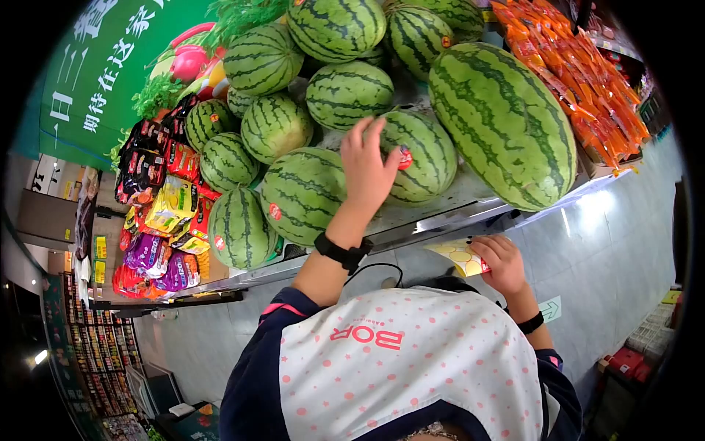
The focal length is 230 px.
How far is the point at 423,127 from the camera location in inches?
13.05

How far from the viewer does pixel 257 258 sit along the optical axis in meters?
0.515

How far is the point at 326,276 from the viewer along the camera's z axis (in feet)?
1.059

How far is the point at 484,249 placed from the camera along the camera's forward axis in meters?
0.298

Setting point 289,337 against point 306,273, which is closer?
point 289,337

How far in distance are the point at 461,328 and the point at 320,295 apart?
0.658 ft

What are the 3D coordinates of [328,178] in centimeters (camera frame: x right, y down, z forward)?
(-3.0, -9.6, 38.7)

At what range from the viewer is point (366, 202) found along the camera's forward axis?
31.5 cm

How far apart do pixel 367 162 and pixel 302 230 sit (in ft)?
0.586

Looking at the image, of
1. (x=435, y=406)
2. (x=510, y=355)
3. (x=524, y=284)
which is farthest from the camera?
(x=524, y=284)

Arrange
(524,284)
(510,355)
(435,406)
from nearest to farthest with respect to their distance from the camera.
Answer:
(435,406) < (510,355) < (524,284)

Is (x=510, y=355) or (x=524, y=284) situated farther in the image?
(x=524, y=284)

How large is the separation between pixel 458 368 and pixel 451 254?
0.187m

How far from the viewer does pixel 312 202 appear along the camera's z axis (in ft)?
1.270

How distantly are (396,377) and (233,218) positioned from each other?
44.8 centimetres

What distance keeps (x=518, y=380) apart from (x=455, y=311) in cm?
11.8

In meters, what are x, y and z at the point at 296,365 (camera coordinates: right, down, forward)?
(-0.048, 0.125, 0.186)

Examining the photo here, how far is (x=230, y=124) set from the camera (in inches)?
24.73

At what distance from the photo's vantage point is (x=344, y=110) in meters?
0.435

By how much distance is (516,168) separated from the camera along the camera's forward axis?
24.5 centimetres

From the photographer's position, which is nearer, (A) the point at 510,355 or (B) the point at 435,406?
(B) the point at 435,406

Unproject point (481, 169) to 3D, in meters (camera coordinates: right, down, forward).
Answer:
(0.225, -0.107, 0.317)

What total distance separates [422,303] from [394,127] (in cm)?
27.5
